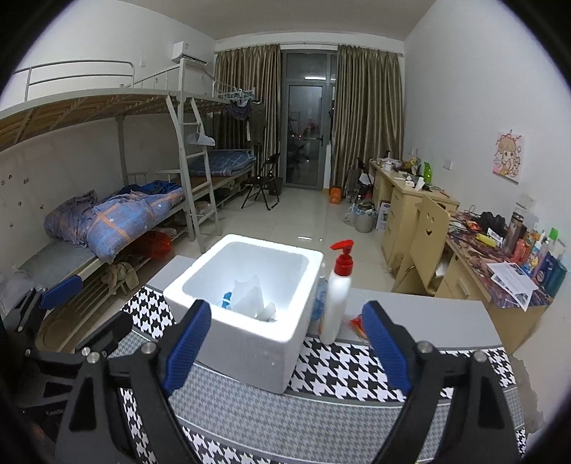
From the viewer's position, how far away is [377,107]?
2.821m

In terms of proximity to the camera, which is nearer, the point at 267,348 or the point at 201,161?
the point at 267,348

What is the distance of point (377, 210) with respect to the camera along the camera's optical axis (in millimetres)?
2415

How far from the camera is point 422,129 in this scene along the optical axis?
2140 millimetres

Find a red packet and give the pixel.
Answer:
(357, 327)

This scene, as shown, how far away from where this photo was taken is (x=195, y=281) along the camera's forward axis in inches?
11.23

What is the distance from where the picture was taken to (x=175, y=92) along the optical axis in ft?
4.467

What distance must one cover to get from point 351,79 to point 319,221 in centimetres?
245.6

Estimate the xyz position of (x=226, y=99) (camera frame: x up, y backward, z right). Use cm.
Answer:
(179.4, -224.2, -74.2)

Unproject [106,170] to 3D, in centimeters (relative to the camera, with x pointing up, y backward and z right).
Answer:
(79.7, -168.7, -195.4)

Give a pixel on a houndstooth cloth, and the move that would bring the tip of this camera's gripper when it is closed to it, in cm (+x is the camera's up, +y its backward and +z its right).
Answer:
(342, 363), offset (-17.2, -19.9, 9.6)

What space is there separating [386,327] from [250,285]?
0.802ft

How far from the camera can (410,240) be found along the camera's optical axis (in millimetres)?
1293

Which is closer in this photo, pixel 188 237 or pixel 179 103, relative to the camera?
pixel 179 103

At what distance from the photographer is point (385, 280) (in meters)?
1.720

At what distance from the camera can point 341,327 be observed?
40.3 cm

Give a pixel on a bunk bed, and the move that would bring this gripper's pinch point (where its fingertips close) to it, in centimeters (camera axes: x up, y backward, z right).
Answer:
(180,131), offset (94.7, -133.8, -86.7)

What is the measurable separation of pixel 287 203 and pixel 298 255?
2970 mm

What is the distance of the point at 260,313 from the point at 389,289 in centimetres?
154.8

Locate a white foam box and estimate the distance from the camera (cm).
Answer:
(246, 332), 20.9 cm

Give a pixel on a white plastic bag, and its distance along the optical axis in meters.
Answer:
(247, 296), 0.307 meters

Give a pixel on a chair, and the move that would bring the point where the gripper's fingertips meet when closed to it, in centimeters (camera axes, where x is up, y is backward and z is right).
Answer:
[424,243], offset (3.6, -89.7, 75.5)

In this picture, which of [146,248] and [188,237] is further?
[188,237]
